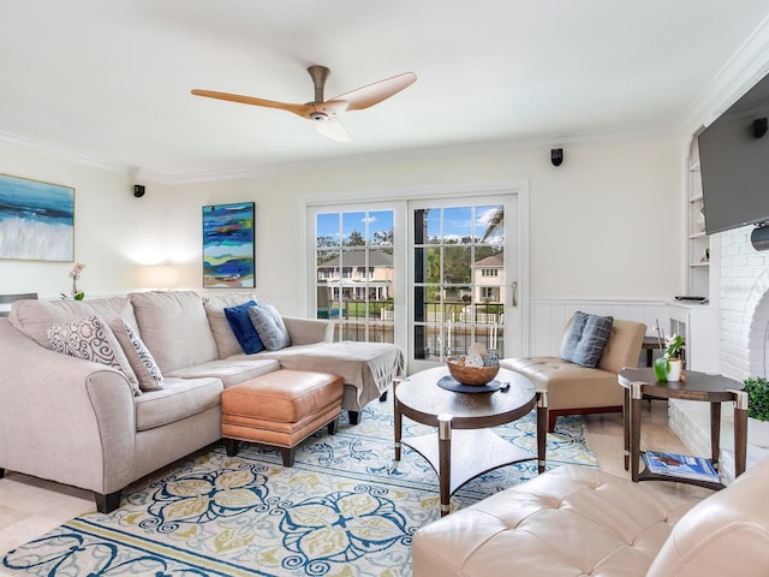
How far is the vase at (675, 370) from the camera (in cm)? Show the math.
Opposite edges: (676, 358), (674, 382)
True span ≈ 11.7 cm
Span in the image = √((676 − 674)² + (382 − 358)²) = 24 px
Focal length ≈ 440 px
Distance from the camera = focal length × true span ÷ span in the image = 440 × 11.7 ÷ 24 = 214.5 cm
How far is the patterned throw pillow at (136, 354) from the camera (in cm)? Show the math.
Opposite edges: (119, 317), (155, 390)
True span ≈ 42.9 cm
Span in the image = √((155 − 119)² + (390 − 317)²) = 81 px
Distance from the camera = focal length × true span ÷ span in the image = 440 × 42.9 ÷ 81 = 233.0 cm
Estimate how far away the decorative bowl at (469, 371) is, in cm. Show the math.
Opposite edges: (446, 361), (498, 373)
True span ≈ 28.1 cm
Span in the image = √((498 − 446)² + (373 − 361)²) = 53 px
Distance from the camera = focal length × true span ÷ span in the image = 440 × 28.1 ÷ 53 = 233.3 cm
